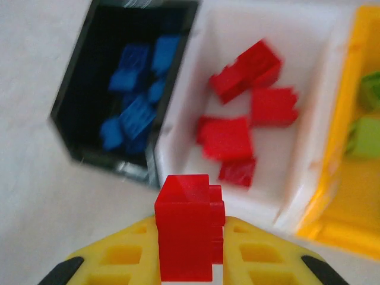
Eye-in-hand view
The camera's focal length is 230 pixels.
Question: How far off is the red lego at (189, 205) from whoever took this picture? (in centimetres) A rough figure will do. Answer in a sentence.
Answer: The depth of the red lego at (189, 205) is 8 centimetres.

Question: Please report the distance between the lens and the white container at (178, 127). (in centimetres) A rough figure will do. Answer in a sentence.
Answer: The camera is separated from the white container at (178, 127) by 20 centimetres.

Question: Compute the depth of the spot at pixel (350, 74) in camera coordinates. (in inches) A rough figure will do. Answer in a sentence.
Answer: The estimated depth of the spot at pixel (350, 74) from the camera is 6 inches.

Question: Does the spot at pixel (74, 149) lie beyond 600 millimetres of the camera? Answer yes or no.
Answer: No

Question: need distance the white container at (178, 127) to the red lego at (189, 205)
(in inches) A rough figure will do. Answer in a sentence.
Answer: In the real scene, the white container at (178, 127) and the red lego at (189, 205) are separated by 5 inches, point to point.

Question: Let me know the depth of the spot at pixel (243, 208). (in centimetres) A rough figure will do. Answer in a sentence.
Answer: In this image, the depth of the spot at pixel (243, 208) is roughly 20 centimetres.

